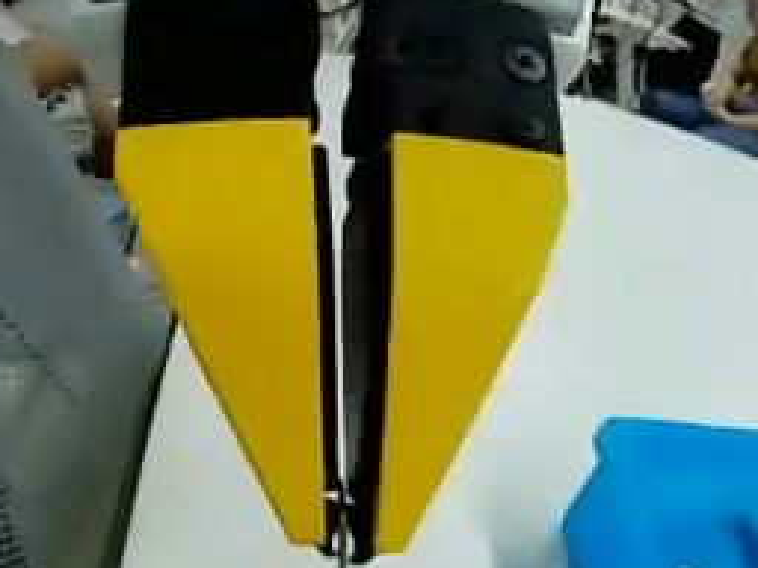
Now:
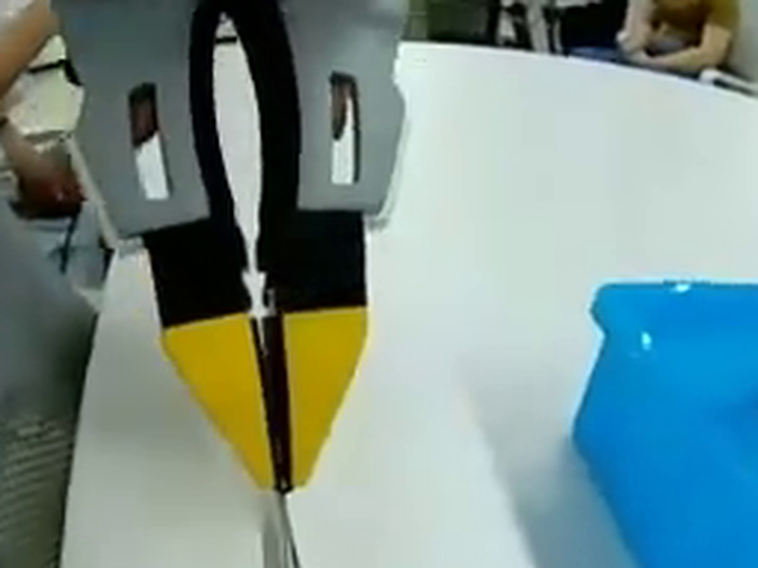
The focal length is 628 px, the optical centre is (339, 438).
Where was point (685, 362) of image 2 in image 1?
[669, 486]
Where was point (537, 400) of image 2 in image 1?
[539, 488]
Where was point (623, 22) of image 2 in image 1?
[709, 73]
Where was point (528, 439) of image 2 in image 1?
[523, 523]
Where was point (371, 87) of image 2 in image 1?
moved
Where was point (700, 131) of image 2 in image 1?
[755, 222]
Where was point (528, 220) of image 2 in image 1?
[570, 304]
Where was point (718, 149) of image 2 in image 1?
out of view
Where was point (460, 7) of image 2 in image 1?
hidden
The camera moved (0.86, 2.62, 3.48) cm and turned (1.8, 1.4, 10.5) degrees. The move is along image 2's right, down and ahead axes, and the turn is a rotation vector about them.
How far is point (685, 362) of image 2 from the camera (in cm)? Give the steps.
In image 1: (669, 486)
Lens distortion: too large to triangulate
Depth by eye ≈ 18.3 cm
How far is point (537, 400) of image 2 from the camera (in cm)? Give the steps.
In image 1: (539, 488)
Lens distortion: small
Without the rotation = (539, 488) rotated by (-1.8, -1.4, -10.5) degrees = (530, 472)
Shift in y = 472 - 400 = 72 px
Pixels from centre = 472 - 438 = 34 px
Depth = (focal length × move down - pixels from centre × move ahead) / shift = (628 × 2.62 - 34 × 3.48) / 72 = (1645.36 - 118.32) / 72 = 1527.04 / 72 = 21.2 cm
